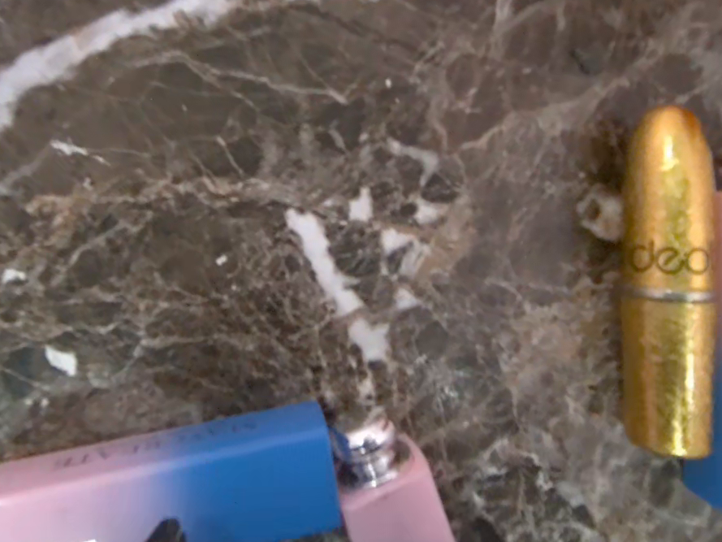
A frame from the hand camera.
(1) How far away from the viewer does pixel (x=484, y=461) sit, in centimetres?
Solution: Somewhere near 14.2 centimetres.
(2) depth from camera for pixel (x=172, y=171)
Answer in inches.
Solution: The depth is 4.7 inches.
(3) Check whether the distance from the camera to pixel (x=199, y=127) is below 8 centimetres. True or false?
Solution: false
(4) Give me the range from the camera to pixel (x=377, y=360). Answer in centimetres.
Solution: Estimated at 13.4 centimetres.
